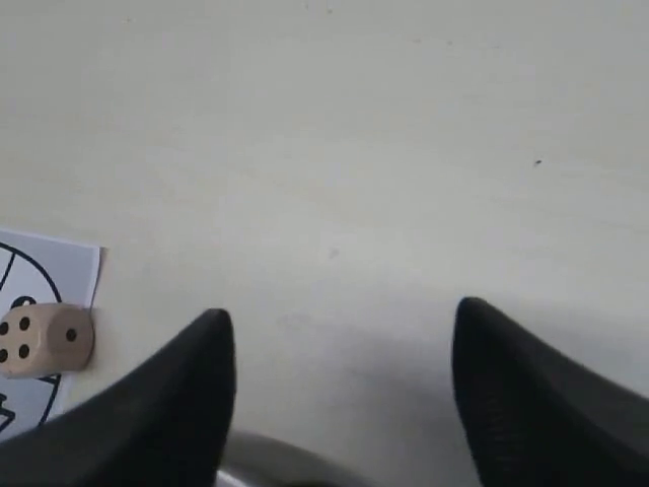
**Question:** depth from camera for the surface at (x=253, y=222)
Answer in metres.
**Answer:** The surface at (x=253, y=222) sits about 0.216 m away.

**Question:** What's the range from the camera to the surface at (x=276, y=225)? Answer in metres.
**Answer:** Roughly 0.212 m from the viewpoint.

**Question:** Give the depth of the die at (x=46, y=340) relative to the camera. Answer in metres.
**Answer:** I'd estimate 0.204 m.

**Question:** From the viewpoint of this shot, is the surface at (x=162, y=369) under 0.2 m away?
**Answer:** Yes.

**Question:** Could you tell me how far apart the surface at (x=276, y=225) and the surface at (x=162, y=369) really are? Answer in metres.
**Answer:** It's about 0.128 m.

**Question:** Tell me how far into the scene the surface at (x=256, y=178) sits, measured from the camera. Answer in metres.
**Answer:** Its depth is about 0.220 m.

**Question:** what depth is the surface at (x=70, y=304) at
Answer in metres.
**Answer:** 0.223 m, roughly.

